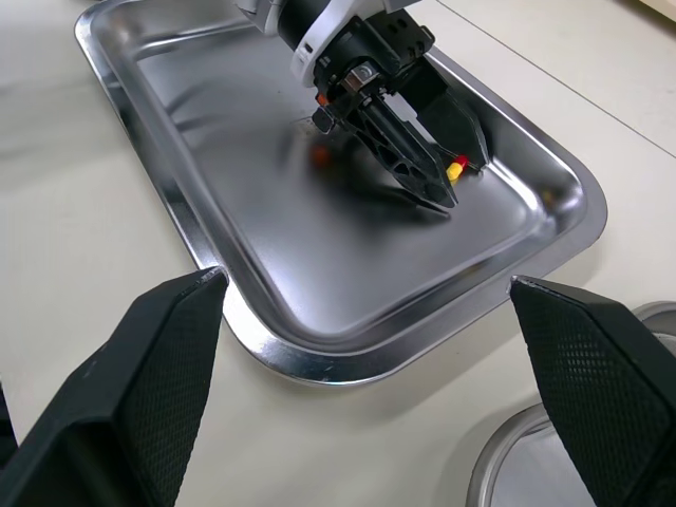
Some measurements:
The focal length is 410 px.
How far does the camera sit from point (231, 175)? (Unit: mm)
226 millimeters

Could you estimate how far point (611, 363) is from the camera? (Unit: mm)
67 millimeters

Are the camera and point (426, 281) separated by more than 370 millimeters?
no

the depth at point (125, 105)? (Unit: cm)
21.4 centimeters

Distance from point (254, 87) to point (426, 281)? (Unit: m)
0.175 meters

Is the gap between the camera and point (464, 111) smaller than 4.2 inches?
no

